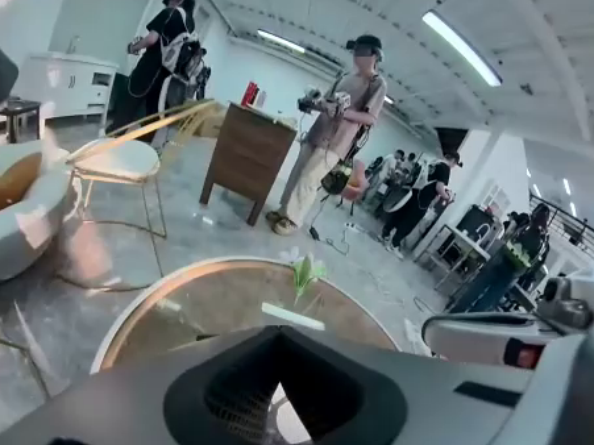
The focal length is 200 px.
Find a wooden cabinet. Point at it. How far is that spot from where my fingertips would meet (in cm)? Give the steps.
Where the fingertips would meet: at (287, 319), depth ≈ 11.0 cm
Wooden cabinet: at (245, 158), depth ≈ 126.3 cm
Forward = object depth - fingertip depth = 126.3 - 11.0 = 115.3 cm
Right of the fingertips ≈ -19.6 cm
Down from the fingertips ≈ -50.7 cm
Total distance = √(forward² + right² + down²) = √(115.3² + (-19.6)² + (-50.7)²) = 127.5 cm
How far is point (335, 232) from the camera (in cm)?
217.2
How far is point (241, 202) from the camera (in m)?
1.775
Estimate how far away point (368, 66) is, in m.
1.137
